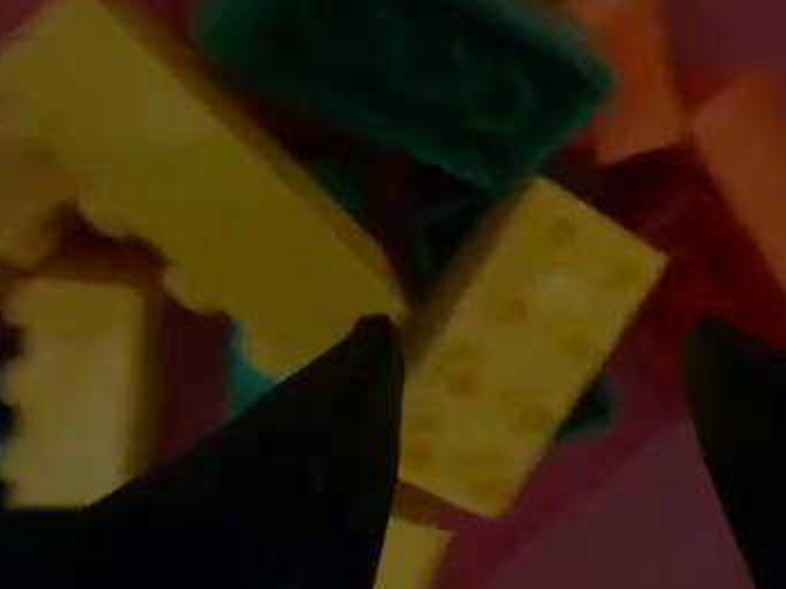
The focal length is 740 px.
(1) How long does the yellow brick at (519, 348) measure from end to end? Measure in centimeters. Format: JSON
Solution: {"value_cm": 6.3}
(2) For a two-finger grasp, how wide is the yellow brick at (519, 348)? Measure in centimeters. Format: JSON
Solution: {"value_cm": 3.4}
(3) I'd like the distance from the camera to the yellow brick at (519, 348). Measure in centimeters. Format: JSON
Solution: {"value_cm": 14.2}
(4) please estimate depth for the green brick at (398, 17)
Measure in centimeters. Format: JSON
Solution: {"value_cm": 10.8}
